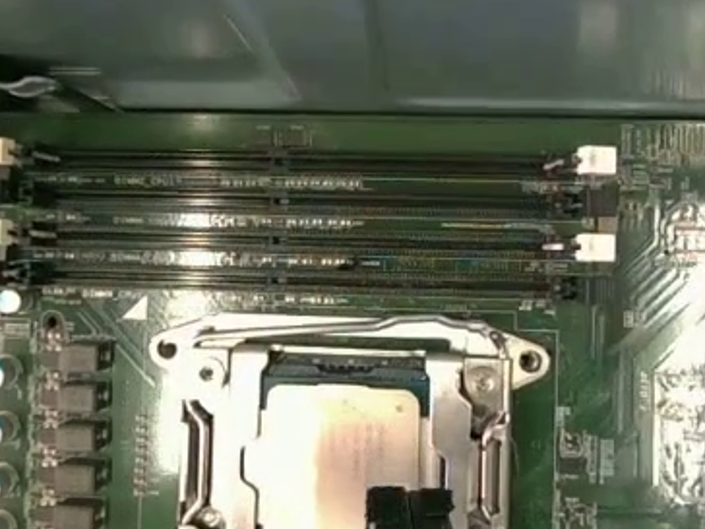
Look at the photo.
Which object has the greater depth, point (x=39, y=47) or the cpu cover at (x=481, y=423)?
cpu cover at (x=481, y=423)

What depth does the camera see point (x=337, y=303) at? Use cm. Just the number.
20.0

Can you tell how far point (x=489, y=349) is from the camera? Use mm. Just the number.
195

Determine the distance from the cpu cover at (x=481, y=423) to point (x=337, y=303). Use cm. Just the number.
4.7

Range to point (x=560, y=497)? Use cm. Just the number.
19.7

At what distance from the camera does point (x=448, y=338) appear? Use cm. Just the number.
19.7

